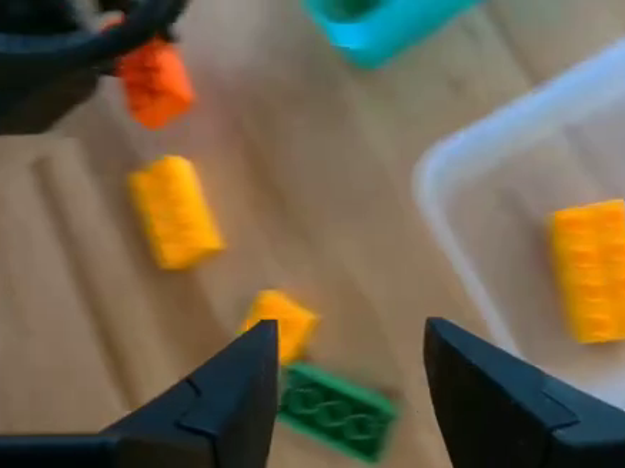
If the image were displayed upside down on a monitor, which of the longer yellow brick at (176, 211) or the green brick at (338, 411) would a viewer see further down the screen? the longer yellow brick
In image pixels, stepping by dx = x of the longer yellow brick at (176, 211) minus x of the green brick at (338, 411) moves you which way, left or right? left
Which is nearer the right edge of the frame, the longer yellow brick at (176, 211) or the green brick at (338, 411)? the green brick
